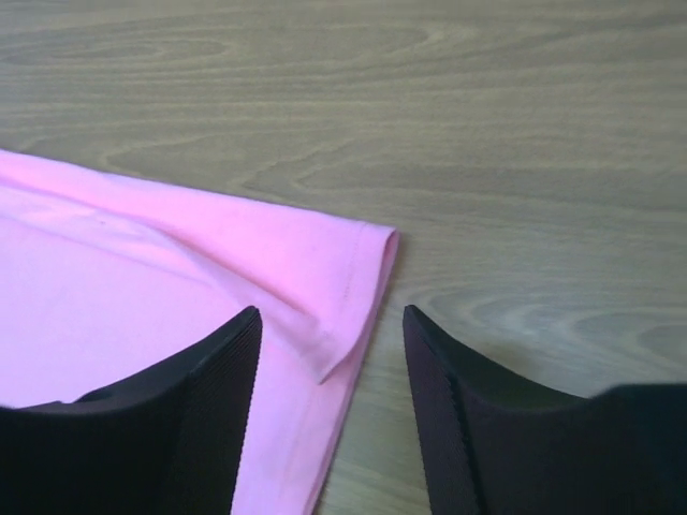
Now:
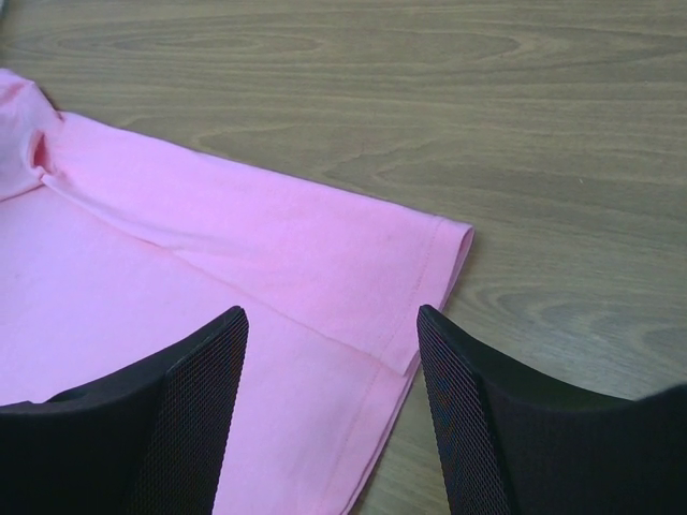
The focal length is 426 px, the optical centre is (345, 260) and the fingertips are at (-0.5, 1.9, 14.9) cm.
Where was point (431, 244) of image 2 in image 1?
[355, 251]
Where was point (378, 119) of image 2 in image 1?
[293, 123]
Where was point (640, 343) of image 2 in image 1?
[571, 334]
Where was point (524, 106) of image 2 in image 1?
[438, 99]
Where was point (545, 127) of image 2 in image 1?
[461, 118]
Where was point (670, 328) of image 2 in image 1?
[600, 315]
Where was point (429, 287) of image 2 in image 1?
[358, 295]
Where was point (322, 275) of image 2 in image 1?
[249, 292]
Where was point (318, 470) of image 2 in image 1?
[261, 505]
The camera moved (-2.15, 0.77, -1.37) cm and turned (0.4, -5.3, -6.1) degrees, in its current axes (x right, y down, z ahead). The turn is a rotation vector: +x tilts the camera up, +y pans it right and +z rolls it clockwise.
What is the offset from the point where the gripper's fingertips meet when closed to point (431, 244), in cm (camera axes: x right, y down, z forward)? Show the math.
In image 1: (355, 251)
Lens distortion: small
Without the rotation = (355, 251) rotated by (-0.4, 5.3, 6.1) degrees = (395, 257)
Disparity in x = 395 - 431 = -36 px
Pixels from centre = 395 - 345 = 50 px
Depth = (focal length × move right - pixels from centre × move ahead) / disparity = (426 × (-2.15) - 50 × (-1.37)) / (-36) = (-915.9 - (-68.5)) / (-36) = -847.4 / (-36) = 23.5 cm
Right of the camera = (x - centre x) × depth / focal length = (431 - 345) × 23.5 / 426 = 4.7 cm
Down from the camera = (y - centre y) × depth / focal length = (244 - 260) × 23.5 / 426 = -0.9 cm
Offset = (right, down, depth) - fingertips = (4.7, -0.9, 23.5) - (-0.5, 1.9, 14.9) = (5.2, -2.8, 8.6) cm
Between the fingers? no
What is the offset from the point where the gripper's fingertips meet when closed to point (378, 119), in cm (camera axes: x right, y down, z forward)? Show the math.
In image 1: (293, 123)
Lens distortion: small
Without the rotation = (293, 123) rotated by (-0.4, 5.3, 6.1) degrees = (347, 124)
Disparity in x = 347 - 378 = -31 px
Pixels from centre = 347 - 345 = 2 px
Depth = (focal length × move right - pixels from centre × move ahead) / disparity = (426 × (-2.15) - 2 × (-1.37)) / (-31) = (-915.9 - (-2.74)) / (-31) = -913.16 / (-31) = 29.5 cm
Right of the camera = (x - centre x) × depth / focal length = (378 - 345) × 29.5 / 426 = 2.3 cm
Down from the camera = (y - centre y) × depth / focal length = (119 - 260) × 29.5 / 426 = -9.8 cm
Offset = (right, down, depth) - fingertips = (2.3, -9.8, 29.5) - (-0.5, 1.9, 14.9) = (2.8, -11.7, 14.6) cm
Between the fingers? no
